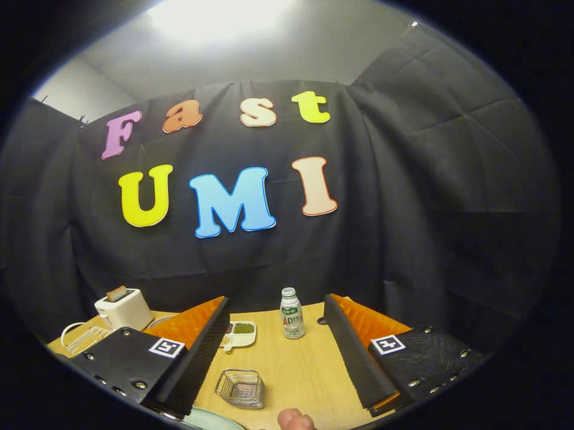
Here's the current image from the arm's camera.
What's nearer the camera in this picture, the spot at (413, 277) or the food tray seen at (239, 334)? The food tray seen at (239, 334).
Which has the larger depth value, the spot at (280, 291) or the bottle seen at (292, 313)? The spot at (280, 291).
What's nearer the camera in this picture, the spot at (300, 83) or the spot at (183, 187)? The spot at (183, 187).
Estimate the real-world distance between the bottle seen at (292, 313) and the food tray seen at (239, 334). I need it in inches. ~7.9 in.
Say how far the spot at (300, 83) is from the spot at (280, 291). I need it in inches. ~48.6 in.
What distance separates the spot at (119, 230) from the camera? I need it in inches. ~26.3 in.
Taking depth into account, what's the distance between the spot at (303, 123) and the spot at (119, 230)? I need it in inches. ~41.7 in.
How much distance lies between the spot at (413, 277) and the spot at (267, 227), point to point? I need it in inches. ~25.7 in.
